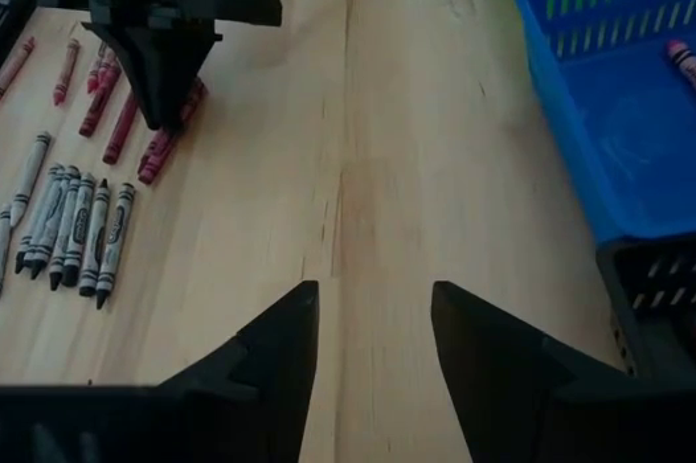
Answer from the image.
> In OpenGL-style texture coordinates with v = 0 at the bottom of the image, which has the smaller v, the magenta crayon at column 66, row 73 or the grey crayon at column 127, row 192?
the grey crayon
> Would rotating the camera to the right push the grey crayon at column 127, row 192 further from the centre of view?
yes
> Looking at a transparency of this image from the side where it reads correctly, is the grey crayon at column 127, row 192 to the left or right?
left
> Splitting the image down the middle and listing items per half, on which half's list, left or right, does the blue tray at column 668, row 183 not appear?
left
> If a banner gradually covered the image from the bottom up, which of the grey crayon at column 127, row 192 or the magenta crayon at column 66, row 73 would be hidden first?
the grey crayon
